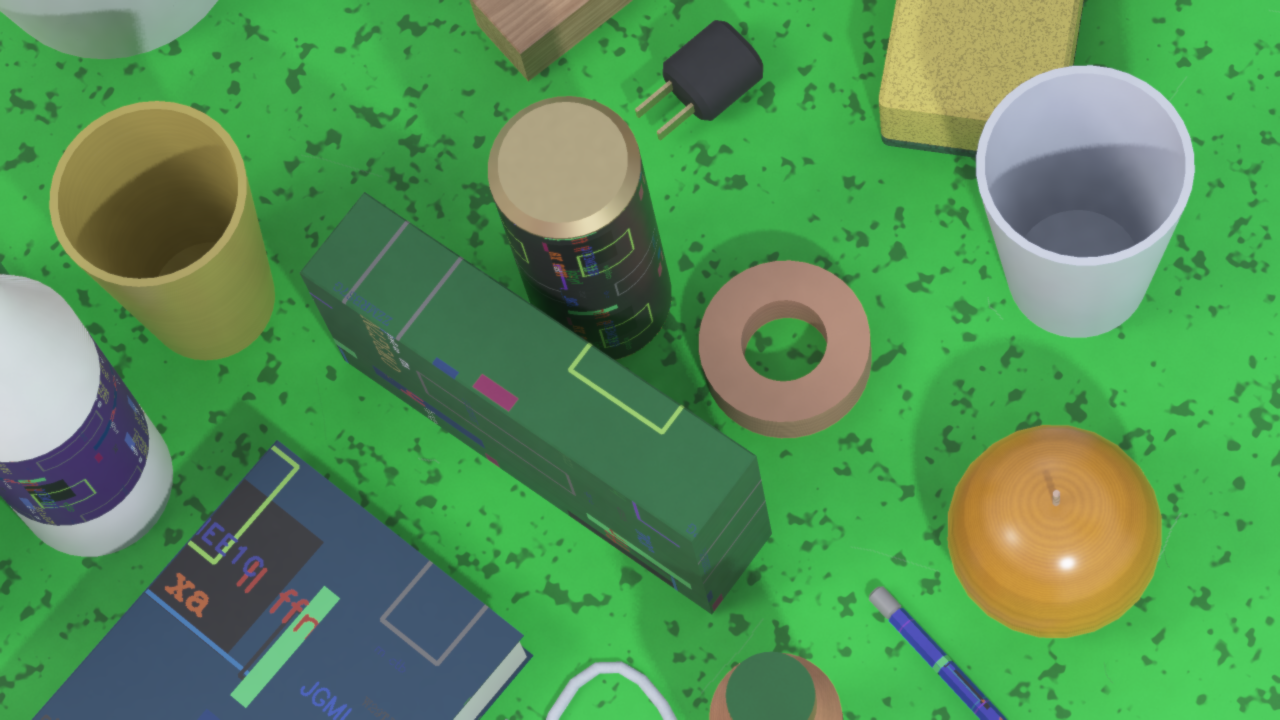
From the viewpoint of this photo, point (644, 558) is 1.3 metres away.
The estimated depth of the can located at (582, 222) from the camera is 1.2 metres.
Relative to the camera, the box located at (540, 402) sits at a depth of 1.2 metres.
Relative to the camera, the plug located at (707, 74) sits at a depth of 1.3 metres.
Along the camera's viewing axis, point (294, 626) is 1.3 metres out.
